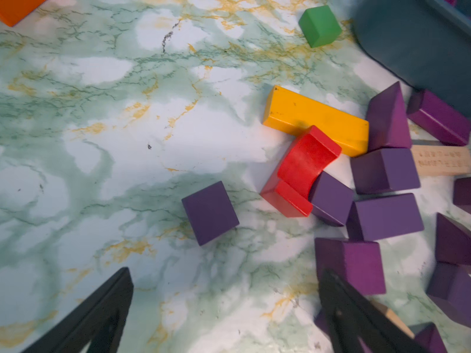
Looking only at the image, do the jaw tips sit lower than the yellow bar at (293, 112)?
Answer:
Yes
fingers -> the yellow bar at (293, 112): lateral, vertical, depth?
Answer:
Right by 5.8 centimetres, up by 5.1 centimetres, forward by 10.1 centimetres
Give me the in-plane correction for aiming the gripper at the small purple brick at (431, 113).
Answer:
Right by 20.8 centimetres, up by 4.2 centimetres
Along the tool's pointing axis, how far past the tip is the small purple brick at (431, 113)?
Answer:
13.4 centimetres
